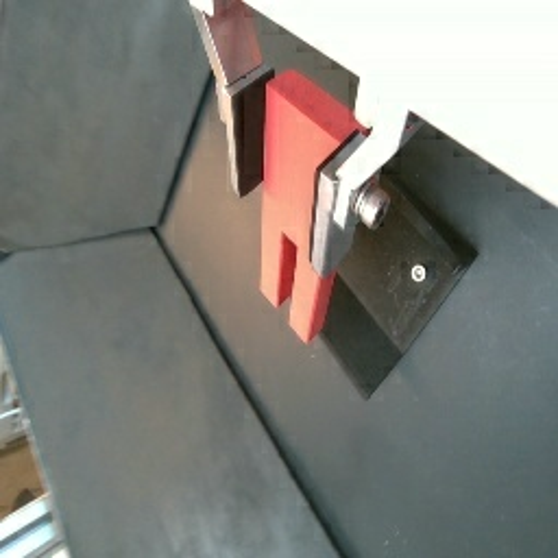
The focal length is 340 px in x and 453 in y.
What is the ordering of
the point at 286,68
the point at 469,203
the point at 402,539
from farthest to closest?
the point at 286,68
the point at 402,539
the point at 469,203

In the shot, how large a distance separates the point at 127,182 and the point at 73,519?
0.928 ft

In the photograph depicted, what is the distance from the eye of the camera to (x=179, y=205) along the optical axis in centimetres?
42.0

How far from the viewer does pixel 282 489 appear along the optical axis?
0.330 metres

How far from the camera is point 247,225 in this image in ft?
1.171

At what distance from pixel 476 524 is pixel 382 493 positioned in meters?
0.069

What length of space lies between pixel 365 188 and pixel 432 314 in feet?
0.601

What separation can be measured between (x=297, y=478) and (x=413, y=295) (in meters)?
0.185

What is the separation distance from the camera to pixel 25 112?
0.383m

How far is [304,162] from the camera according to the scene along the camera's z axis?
0.127m

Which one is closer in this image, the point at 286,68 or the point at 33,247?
the point at 286,68

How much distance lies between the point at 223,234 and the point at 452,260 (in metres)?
0.250

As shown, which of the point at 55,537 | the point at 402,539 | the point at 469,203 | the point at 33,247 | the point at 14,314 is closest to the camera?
the point at 469,203

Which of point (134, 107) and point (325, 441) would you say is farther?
point (134, 107)

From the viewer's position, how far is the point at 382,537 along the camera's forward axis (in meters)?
0.292

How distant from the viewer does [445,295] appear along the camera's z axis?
242mm

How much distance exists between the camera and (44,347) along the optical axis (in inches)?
15.91

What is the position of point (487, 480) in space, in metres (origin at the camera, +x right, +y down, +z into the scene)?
(0.154, 0.108, 0.241)

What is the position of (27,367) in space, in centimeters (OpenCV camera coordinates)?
(-28.9, 7.8, 39.7)

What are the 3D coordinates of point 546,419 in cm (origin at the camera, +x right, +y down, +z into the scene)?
(17.7, 6.8, 21.8)

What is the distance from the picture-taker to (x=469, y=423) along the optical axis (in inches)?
9.64

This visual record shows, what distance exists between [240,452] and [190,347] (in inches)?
4.13

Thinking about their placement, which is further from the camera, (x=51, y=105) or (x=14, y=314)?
(x=14, y=314)
